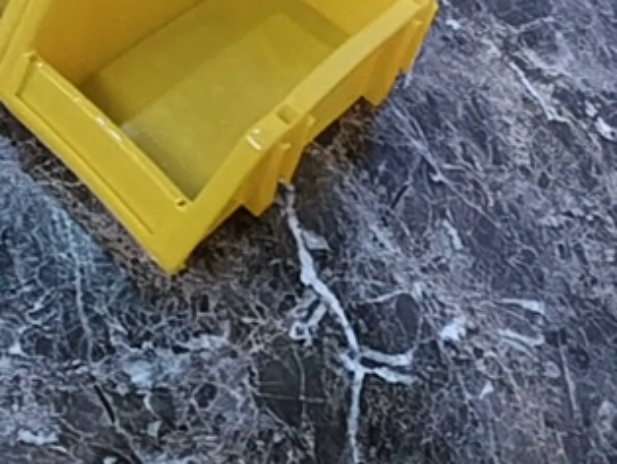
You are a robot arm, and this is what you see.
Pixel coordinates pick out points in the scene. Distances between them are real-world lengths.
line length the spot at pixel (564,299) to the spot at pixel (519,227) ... 0.04 m
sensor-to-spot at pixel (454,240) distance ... 0.32 m
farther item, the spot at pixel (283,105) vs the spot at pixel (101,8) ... The spot at pixel (101,8)
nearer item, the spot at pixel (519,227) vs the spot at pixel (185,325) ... The spot at pixel (185,325)
